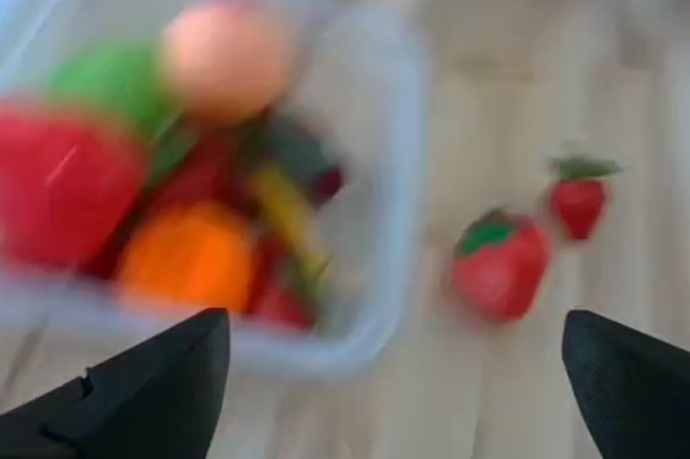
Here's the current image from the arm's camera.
Dragging both straight at the camera, does the strawberry at (578, 192) reach it before the glossy red fruit at (39, 175)?
(A) no (B) yes
Answer:
(A)
Seen from the camera, which direction should I sweep my arm to get from the strawberry at (578, 192) over to the green ball: right or left?
(A) right (B) left
Answer:
(B)
If the photo were flipped horizontally, which side would the green ball be on, right or left?
(A) left (B) right
Answer:
(B)
From the camera's viewpoint, would 'go right of the glossy red fruit at (39, 175)' be a good hint for finding the strawberry at (578, 192)?
(A) yes (B) no
Answer:
(A)
Which side of the glossy red fruit at (39, 175) would you tap to send it away from the middle of the picture, right or left?
(A) left (B) right
Answer:
(B)
